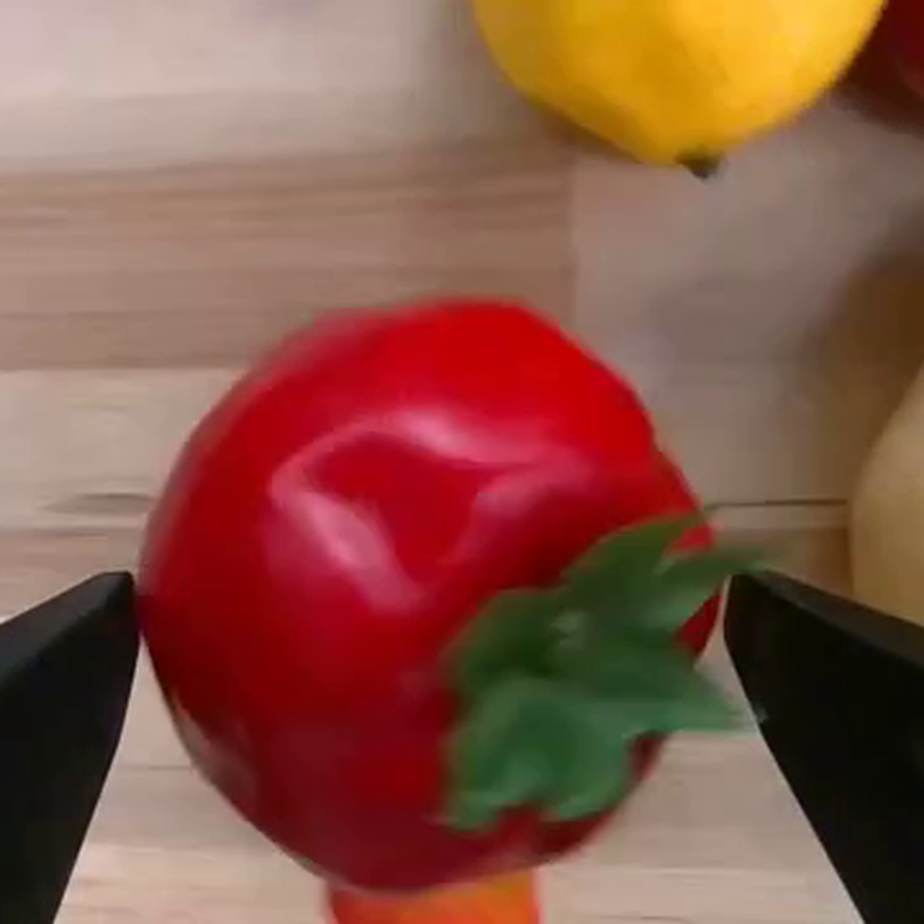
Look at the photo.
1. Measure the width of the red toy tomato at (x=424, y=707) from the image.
69 mm
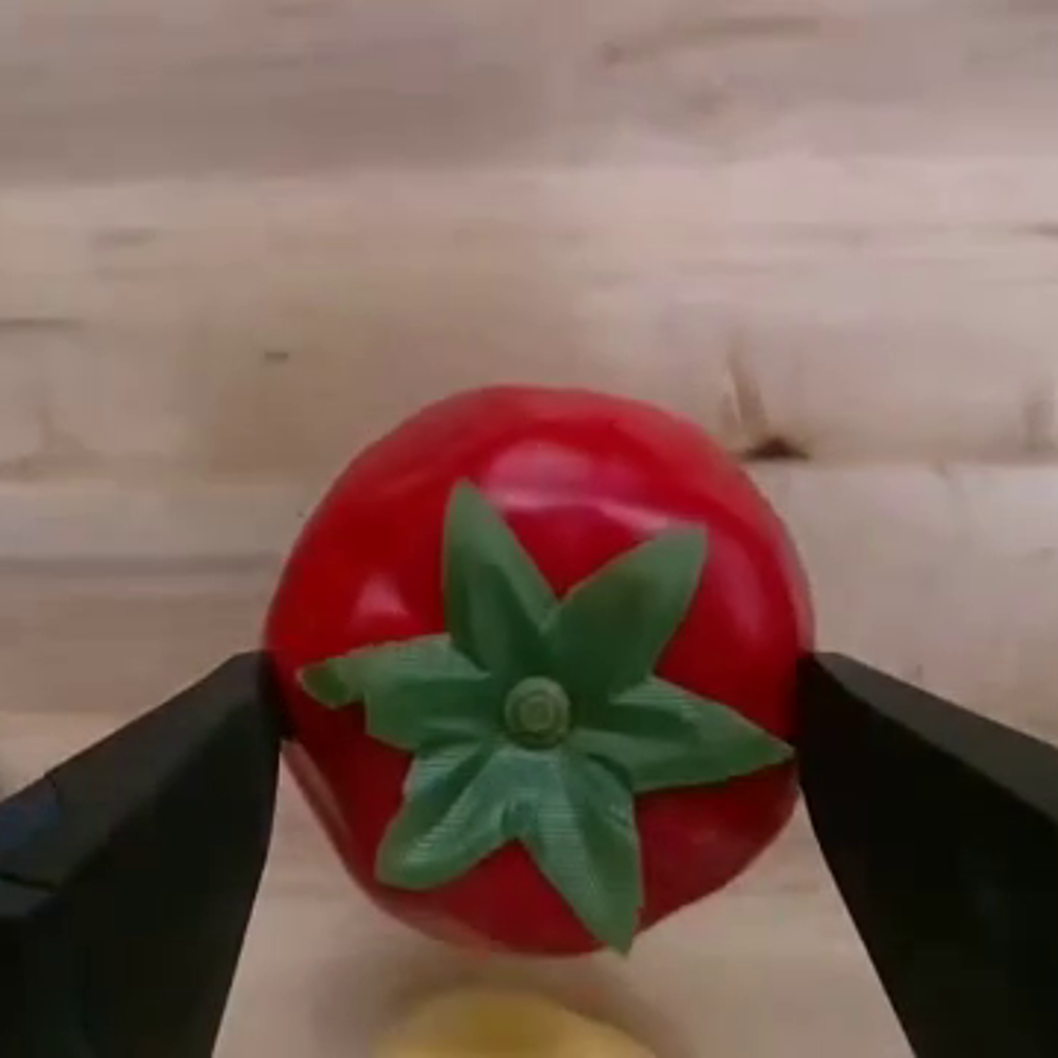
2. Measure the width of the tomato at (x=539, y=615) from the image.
56 mm
